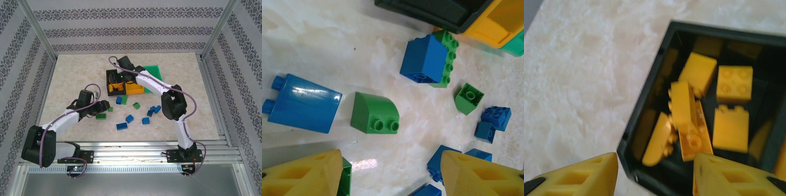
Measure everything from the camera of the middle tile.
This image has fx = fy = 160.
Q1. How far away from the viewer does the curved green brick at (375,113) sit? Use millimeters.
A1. 125

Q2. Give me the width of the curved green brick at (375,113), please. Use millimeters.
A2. 41

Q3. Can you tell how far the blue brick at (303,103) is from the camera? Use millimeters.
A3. 106

